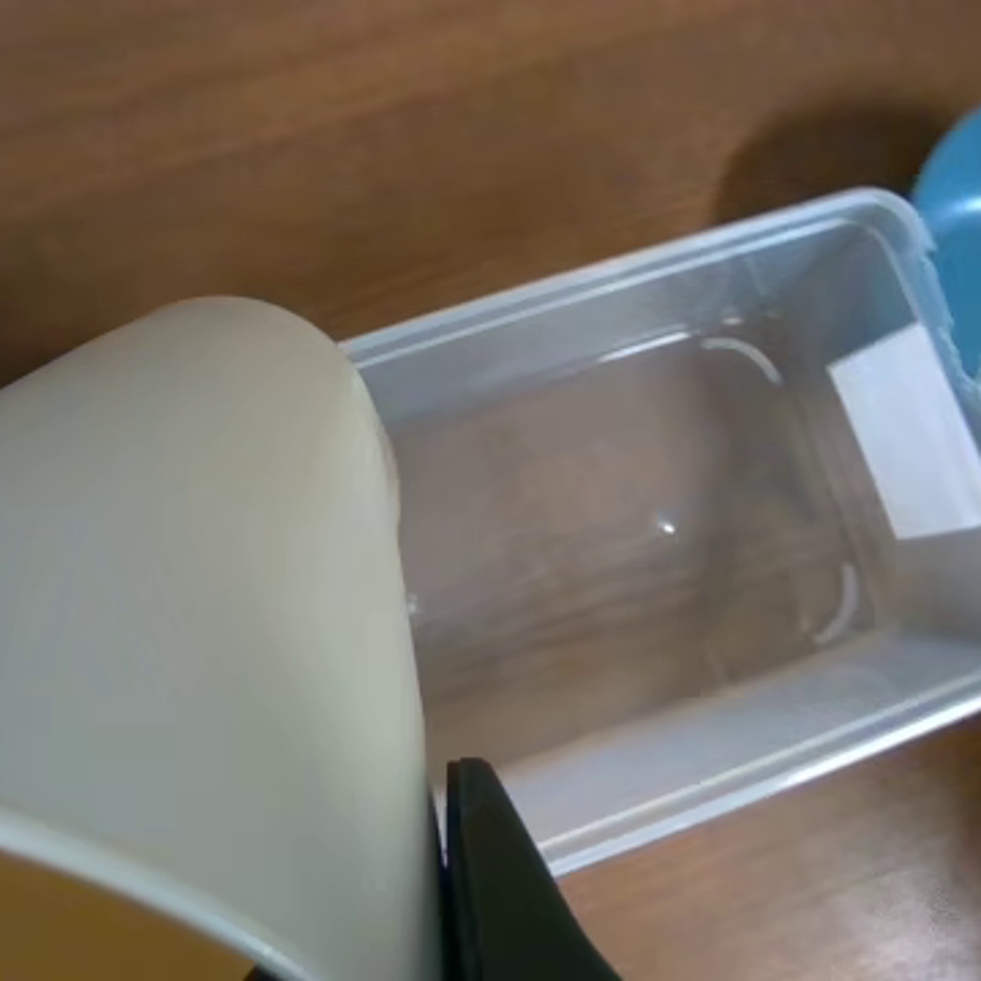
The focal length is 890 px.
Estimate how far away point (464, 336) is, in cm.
31.1
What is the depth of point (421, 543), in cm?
39.2
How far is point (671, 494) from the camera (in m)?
0.403
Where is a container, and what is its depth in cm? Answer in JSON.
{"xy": [739, 573], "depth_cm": 39.9}
